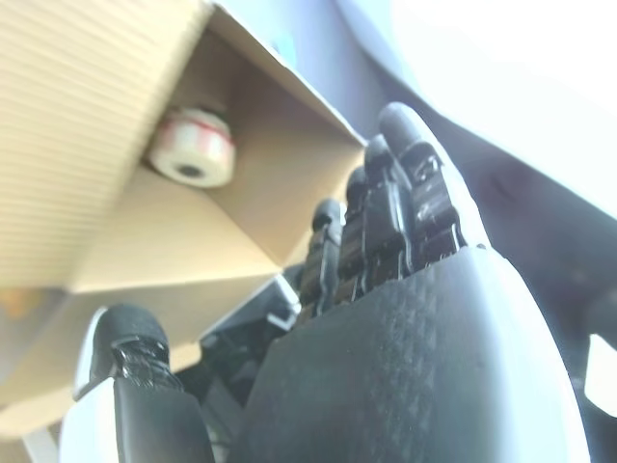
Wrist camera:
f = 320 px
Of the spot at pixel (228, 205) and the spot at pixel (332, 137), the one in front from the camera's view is the spot at pixel (332, 137).
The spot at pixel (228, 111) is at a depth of 13.2 in.
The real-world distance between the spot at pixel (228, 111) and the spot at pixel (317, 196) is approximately 5.6 in.
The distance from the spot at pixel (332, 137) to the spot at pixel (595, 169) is 10.6 in.
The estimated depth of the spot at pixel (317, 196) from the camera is 11.5 in.
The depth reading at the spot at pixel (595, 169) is 12.5 in.
